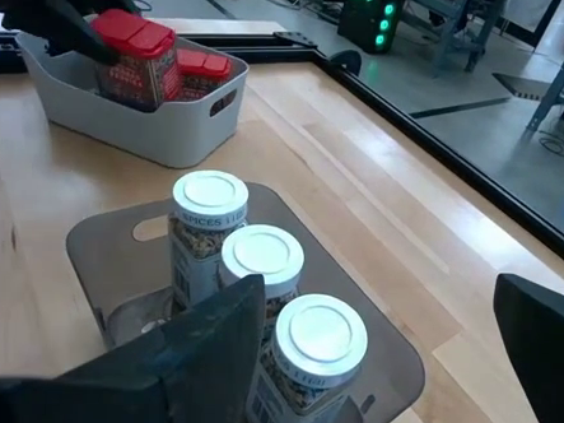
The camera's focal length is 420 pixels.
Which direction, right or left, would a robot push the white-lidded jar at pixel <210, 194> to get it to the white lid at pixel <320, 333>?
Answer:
right
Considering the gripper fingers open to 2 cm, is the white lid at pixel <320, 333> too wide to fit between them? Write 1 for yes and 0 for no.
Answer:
1
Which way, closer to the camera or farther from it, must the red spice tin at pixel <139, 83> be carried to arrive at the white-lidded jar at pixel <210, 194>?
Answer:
closer
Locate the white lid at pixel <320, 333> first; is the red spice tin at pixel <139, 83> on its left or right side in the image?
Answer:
left
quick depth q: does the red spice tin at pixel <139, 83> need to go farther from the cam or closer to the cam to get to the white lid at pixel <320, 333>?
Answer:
closer
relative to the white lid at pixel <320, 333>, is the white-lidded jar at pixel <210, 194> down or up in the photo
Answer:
up
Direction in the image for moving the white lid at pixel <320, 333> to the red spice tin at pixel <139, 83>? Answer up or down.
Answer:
up
